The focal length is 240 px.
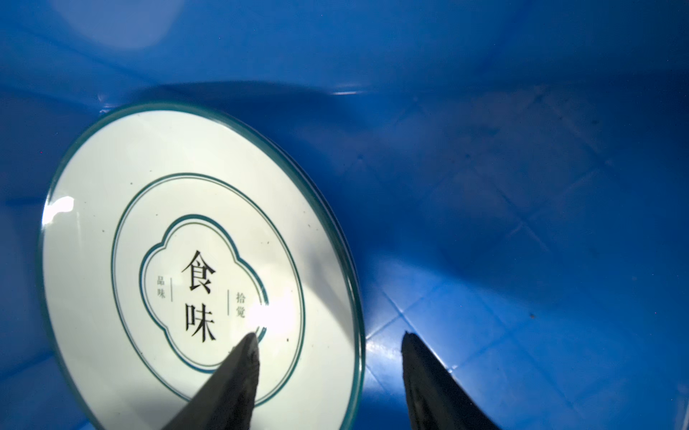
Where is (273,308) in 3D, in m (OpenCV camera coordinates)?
(-0.031, 0.049, 0.127)

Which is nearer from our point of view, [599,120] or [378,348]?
[599,120]

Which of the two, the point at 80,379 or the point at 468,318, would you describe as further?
the point at 80,379

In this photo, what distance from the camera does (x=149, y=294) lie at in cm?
14.8

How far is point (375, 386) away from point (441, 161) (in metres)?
0.122

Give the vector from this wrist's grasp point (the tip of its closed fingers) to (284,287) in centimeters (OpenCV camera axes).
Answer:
(-2.3, -1.3, 2.9)

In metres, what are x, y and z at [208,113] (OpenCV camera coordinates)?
(-0.052, -0.038, 0.102)

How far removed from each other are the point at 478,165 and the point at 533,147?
22 mm

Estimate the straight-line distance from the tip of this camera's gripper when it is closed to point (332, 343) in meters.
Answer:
0.018

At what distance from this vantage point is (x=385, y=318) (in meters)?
0.133

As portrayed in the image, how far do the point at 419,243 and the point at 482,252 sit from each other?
2.9 cm

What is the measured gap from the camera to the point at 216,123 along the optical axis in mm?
102

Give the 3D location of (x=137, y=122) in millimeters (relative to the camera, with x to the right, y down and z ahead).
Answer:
(-93, -39, 116)

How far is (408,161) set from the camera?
0.390ft

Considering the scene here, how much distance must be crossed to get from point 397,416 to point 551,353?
0.083 m

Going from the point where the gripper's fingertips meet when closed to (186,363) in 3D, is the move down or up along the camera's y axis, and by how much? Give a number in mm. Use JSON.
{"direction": "down", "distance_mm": 38}

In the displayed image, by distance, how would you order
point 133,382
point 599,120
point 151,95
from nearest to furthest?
point 599,120 → point 151,95 → point 133,382

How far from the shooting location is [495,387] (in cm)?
12.0

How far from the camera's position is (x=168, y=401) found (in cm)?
15.0

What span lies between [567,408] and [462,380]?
0.044 meters

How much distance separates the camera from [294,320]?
0.406 feet

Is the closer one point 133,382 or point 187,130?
point 187,130

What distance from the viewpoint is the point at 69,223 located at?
0.143 metres

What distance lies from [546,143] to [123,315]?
250 mm

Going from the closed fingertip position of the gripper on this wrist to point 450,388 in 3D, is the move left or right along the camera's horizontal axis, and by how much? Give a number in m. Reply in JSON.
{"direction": "right", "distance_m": 0.033}

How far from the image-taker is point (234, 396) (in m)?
0.070

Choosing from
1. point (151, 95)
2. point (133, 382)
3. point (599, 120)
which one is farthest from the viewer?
point (133, 382)
